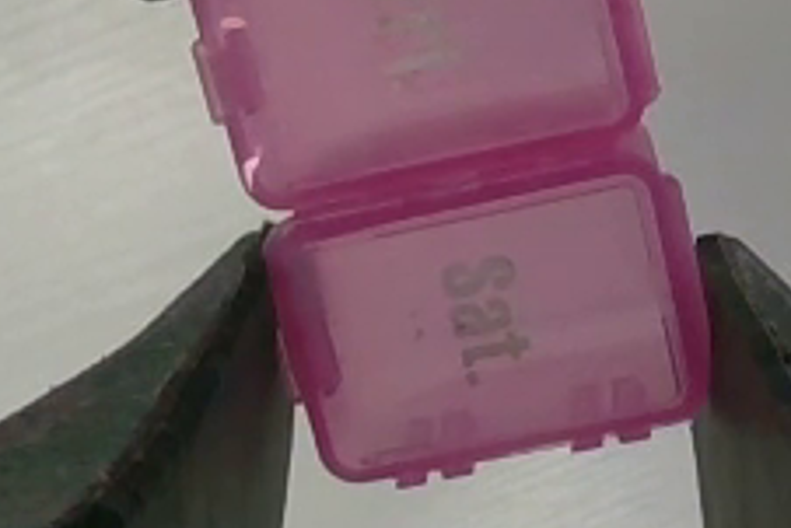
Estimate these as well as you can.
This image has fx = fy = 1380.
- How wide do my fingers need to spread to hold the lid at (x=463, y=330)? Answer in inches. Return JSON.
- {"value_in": 1.0}
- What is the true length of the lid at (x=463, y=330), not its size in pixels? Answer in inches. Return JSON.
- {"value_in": 1.6}
